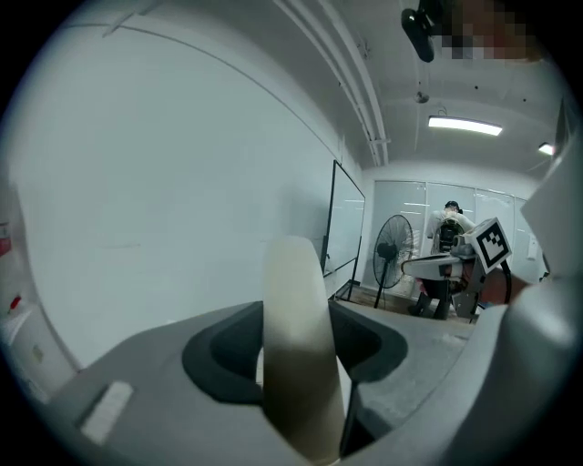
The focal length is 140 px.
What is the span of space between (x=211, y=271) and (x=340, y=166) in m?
1.155

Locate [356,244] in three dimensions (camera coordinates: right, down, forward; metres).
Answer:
(0.849, 0.128, 1.743)

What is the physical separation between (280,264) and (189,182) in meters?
0.663

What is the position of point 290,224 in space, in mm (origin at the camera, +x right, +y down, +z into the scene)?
(-25, -85, 1101)

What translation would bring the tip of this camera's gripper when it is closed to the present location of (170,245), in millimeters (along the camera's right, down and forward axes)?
(-544, -8, 374)

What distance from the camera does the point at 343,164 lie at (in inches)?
74.13

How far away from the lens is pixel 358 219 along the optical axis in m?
1.657

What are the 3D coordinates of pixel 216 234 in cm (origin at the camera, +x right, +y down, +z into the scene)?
(-39.5, -0.2, 65.2)

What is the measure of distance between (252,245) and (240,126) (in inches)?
28.36

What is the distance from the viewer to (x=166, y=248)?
47.0cm

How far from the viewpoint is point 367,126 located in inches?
59.39

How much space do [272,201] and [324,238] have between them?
44.5cm

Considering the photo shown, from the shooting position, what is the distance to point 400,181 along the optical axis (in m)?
2.302

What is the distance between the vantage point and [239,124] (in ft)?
2.063

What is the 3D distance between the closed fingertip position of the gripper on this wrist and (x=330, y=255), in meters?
0.948

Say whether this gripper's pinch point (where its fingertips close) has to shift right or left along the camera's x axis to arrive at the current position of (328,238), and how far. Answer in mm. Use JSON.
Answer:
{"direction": "right", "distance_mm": 245}

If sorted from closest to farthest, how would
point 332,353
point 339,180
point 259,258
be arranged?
point 332,353 < point 259,258 < point 339,180

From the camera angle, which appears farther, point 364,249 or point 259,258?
point 364,249

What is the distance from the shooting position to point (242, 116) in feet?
2.069

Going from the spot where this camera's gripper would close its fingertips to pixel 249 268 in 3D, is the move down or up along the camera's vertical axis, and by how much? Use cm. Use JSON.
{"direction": "down", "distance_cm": 16.0}

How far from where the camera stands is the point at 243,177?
2.381 feet

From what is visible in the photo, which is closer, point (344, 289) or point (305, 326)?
point (305, 326)

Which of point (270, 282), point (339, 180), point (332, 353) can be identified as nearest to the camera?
point (332, 353)

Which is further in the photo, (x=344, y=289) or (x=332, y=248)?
(x=344, y=289)

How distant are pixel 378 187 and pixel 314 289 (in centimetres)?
326.2

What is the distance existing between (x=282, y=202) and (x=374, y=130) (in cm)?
195.7

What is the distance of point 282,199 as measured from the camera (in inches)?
39.30
